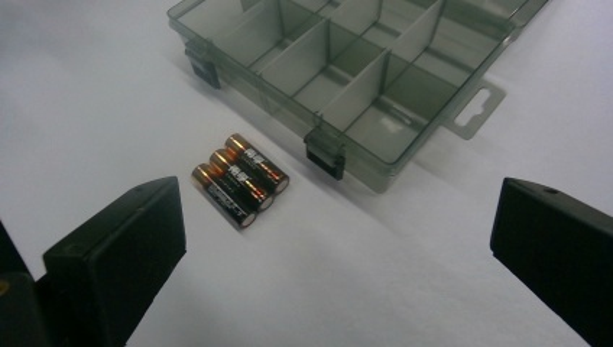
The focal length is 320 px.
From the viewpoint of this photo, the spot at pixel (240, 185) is 7.5 inches away.
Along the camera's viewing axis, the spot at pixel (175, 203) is 3.3 inches out.
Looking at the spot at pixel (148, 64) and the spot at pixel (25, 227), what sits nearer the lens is the spot at pixel (25, 227).
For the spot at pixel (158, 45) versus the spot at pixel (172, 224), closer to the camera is the spot at pixel (172, 224).
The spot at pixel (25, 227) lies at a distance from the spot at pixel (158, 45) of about 6.8 inches.
